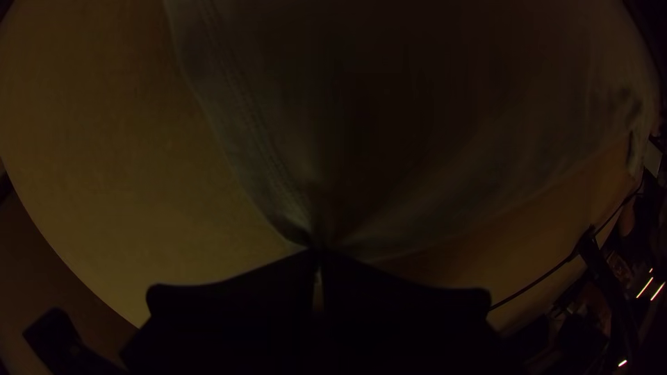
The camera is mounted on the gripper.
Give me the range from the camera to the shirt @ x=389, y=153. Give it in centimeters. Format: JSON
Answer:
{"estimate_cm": 8.2}
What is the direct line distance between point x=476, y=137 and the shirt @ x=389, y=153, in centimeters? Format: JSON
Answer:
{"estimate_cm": 4.4}
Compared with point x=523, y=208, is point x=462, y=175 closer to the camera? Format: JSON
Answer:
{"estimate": true}
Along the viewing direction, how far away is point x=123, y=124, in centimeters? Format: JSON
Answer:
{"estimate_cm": 7.7}
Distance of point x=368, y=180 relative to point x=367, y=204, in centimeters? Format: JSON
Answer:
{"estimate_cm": 1.2}
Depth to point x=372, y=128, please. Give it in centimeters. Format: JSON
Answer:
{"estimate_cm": 7.7}
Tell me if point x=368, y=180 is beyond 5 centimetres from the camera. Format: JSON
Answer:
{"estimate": true}
